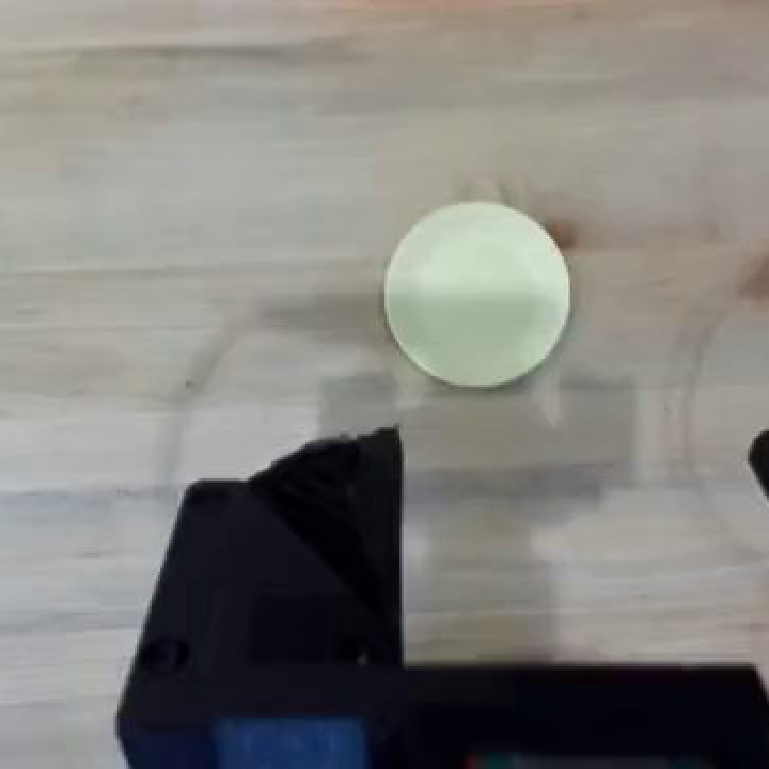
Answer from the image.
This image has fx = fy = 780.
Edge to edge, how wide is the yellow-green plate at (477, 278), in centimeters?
11.5

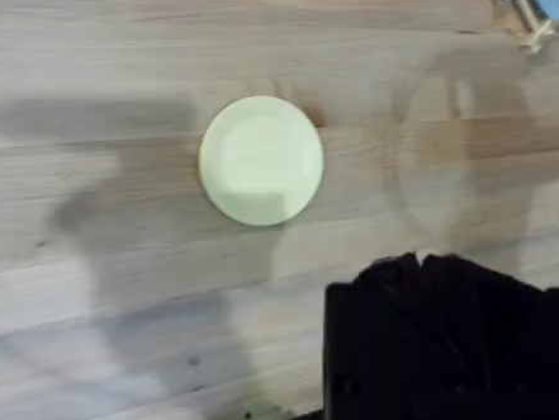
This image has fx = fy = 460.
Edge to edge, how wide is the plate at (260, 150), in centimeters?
11.4

